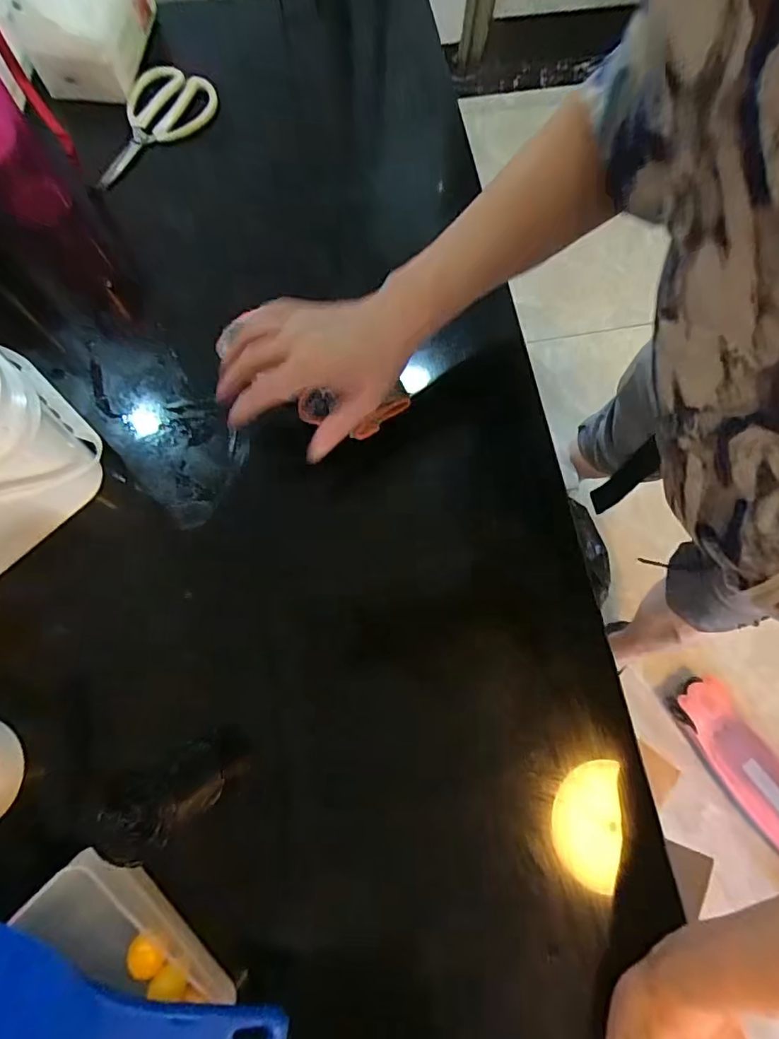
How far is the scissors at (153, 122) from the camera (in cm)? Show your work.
Edges: (96, 184), (219, 106)
Actual size parallel to the image plane ≈ 15.8 cm
Apparent size = √((219 − 96)² + (184 − 106)²) = 146 px
Focal length ≈ 520 px
Depth = focal length × actual size / apparent size = 520 × 15.8 / 146 = 56.3 cm
